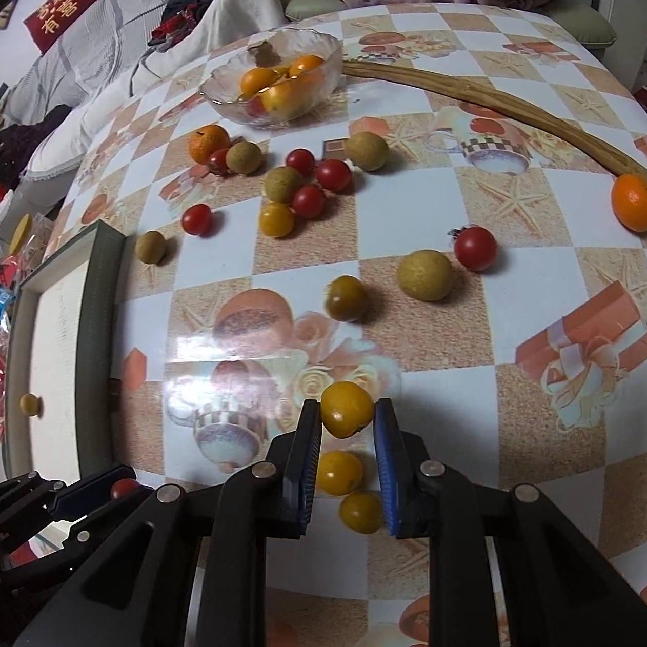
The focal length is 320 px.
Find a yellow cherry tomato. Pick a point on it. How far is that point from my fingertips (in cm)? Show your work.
Where the fingertips would meet: at (348, 417), depth ≈ 12.9 cm
Yellow cherry tomato: at (347, 409), depth ≈ 11.4 cm
Forward = object depth - fingertip depth = 11.4 - 12.9 = -1.5 cm
Right of the fingertips ≈ -0.1 cm
Down from the fingertips ≈ -0.7 cm
Straight-line distance = √(forward² + right² + down²) = √((-1.5)² + (-0.1)² + (-0.7)²) = 1.7 cm
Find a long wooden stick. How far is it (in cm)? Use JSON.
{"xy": [507, 112], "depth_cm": 17.3}
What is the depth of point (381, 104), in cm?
20.5
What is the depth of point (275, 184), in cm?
17.4
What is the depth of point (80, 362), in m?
0.166
